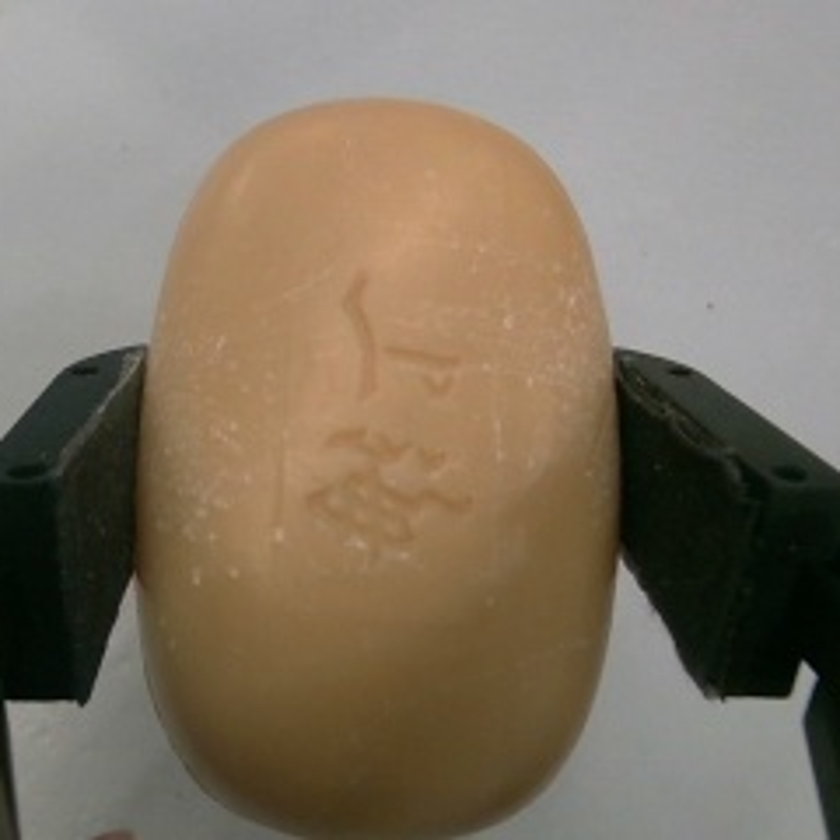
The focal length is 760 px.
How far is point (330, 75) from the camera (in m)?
0.194
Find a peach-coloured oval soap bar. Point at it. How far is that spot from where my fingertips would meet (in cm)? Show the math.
Where the fingertips would meet: at (359, 387), depth ~ 10.8 cm
Peach-coloured oval soap bar: at (379, 456), depth ~ 7.6 cm
Ahead = object depth - fingertip depth = 7.6 - 10.8 = -3.2 cm
Right of the fingertips ~ 0.1 cm
Down from the fingertips ~ 0.8 cm
Total distance = sqrt(ahead**2 + right**2 + down**2) = sqrt((-3.2)**2 + 0.1**2 + 0.8**2) = 3.3 cm
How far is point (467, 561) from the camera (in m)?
0.075
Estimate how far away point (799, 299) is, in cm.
18.0
